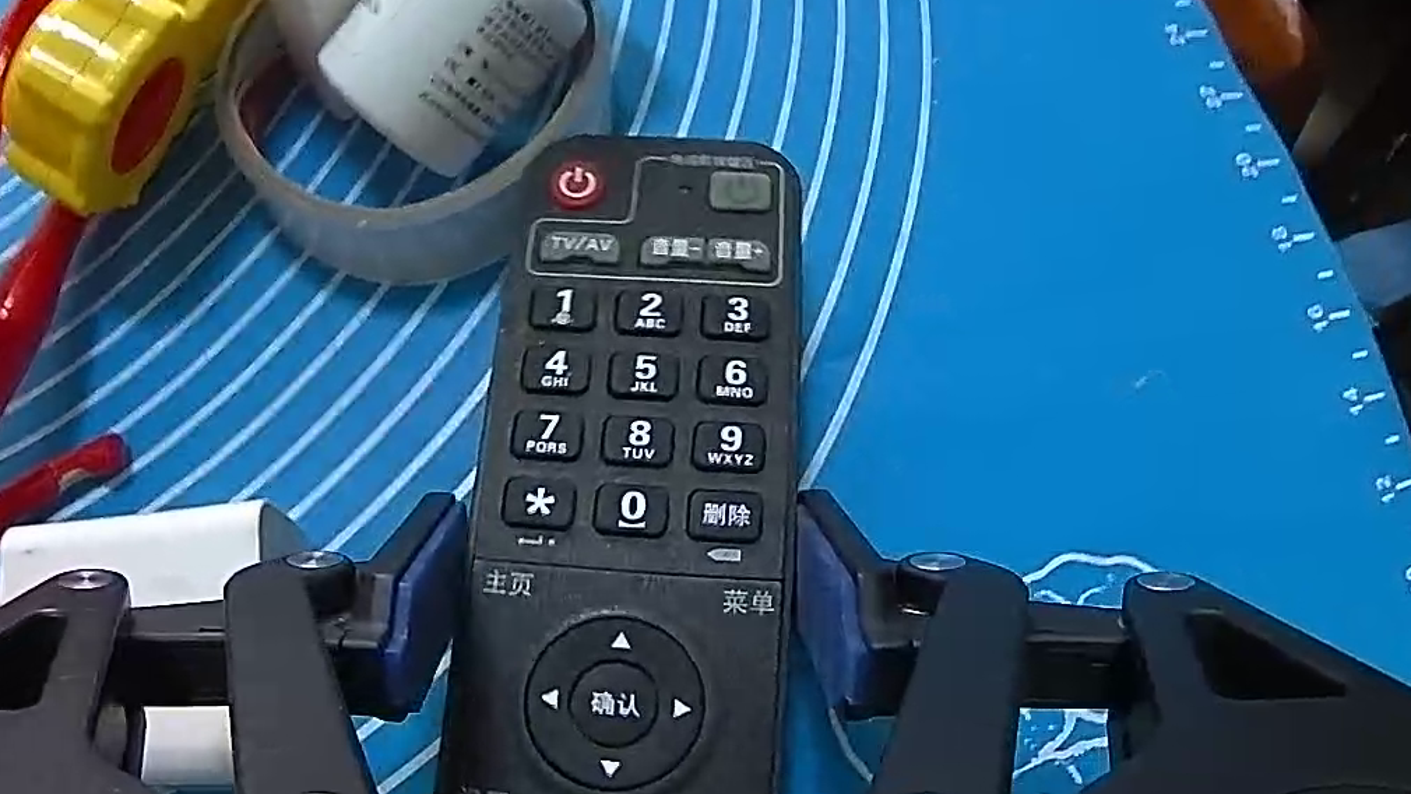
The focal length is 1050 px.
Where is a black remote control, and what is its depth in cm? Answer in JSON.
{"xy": [622, 643], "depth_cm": 12.1}
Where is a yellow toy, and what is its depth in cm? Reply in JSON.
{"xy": [102, 88], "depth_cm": 16.8}
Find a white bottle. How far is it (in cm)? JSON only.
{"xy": [467, 25], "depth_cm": 18.1}
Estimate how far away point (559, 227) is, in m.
0.153
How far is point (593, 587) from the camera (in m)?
0.125
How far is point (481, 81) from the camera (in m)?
0.185
